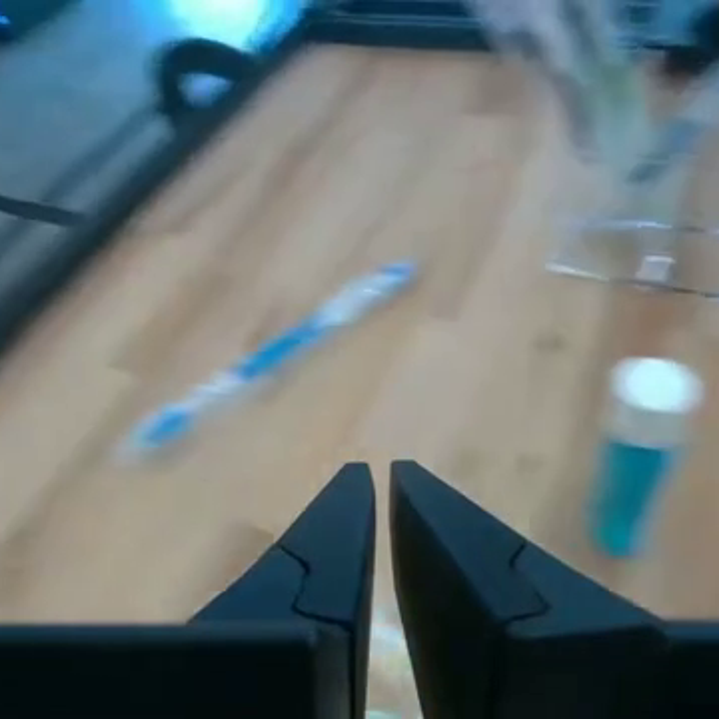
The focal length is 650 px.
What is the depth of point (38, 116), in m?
2.47
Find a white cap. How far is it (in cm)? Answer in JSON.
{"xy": [656, 388], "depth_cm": 20.4}
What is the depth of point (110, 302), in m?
0.41
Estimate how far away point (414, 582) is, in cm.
8.6
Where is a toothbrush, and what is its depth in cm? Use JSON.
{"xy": [168, 426], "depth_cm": 32.8}
